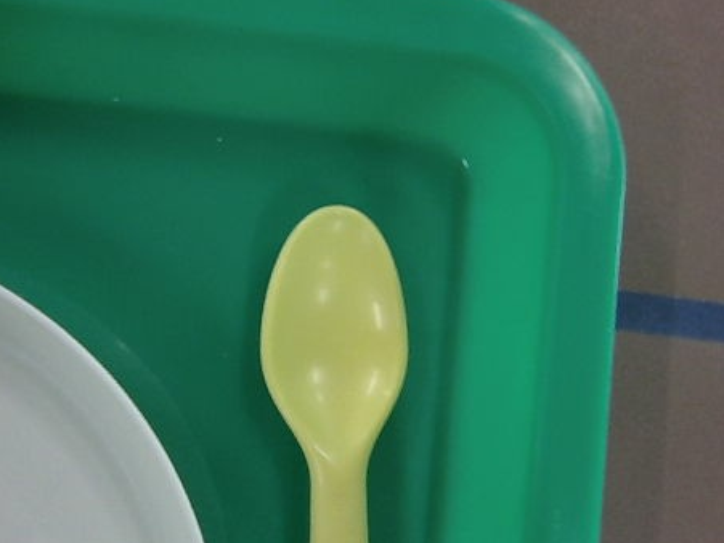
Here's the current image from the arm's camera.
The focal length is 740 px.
The camera is separated from the surface at 536,399 by 156 mm.
In this image, the depth of the surface at 594,338 is roughly 155 mm.
In this image, the depth of the surface at 81,511 is roughly 161 mm.
The additional distance from the camera to the surface at 639,113, beyond the surface at 602,342, is 40 mm.
The Euclidean distance from the surface at 313,412 to the surface at 639,113 measures 113 mm.
The range from the camera to the surface at 313,412 is 164 mm.
The surface at 445,110 lies at roughly 173 mm from the camera.
